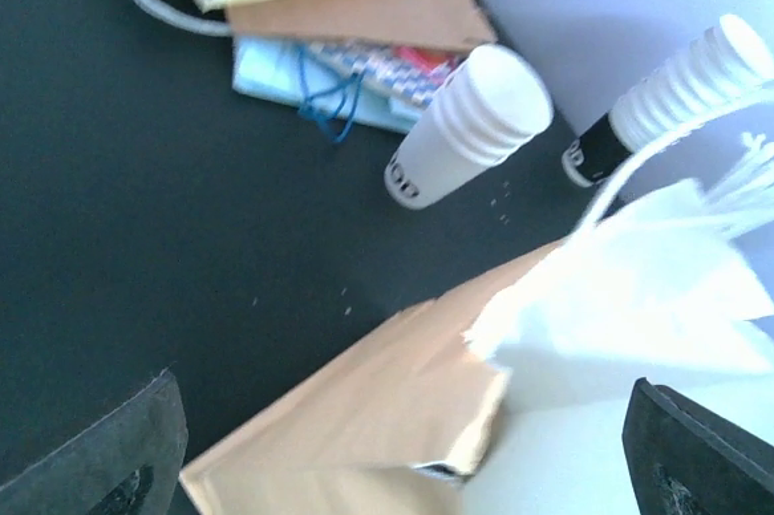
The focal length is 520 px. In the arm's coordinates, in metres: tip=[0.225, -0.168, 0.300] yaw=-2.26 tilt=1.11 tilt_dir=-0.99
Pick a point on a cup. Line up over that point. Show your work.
Cup: pixel (490, 106)
Where the gripper would land: (151, 513)
Error right in the picture ≈ 0.151 m
Error up in the picture ≈ 0.277 m
Picture right, in the arm's axes = (cos(yaw), sin(yaw)) = (cos(-2.26), sin(-2.26)) = (-0.636, -0.772)
Picture up, in the arm's axes = (-sin(yaw), cos(yaw)) = (0.772, -0.636)
Move = error right × picture right + error up × picture up = 0.151 × (-0.636, -0.772) + 0.277 × (0.772, -0.636) = (0.118, -0.293) m
New position = tip + move = (0.225, -0.168) + (0.118, -0.293) = (0.343, -0.461) m
Distance to move = √(0.118² + (-0.293)²) = 0.316 m
Lined up before moving (within 0.02 m)? 0.316 ≥ 0.02, so no
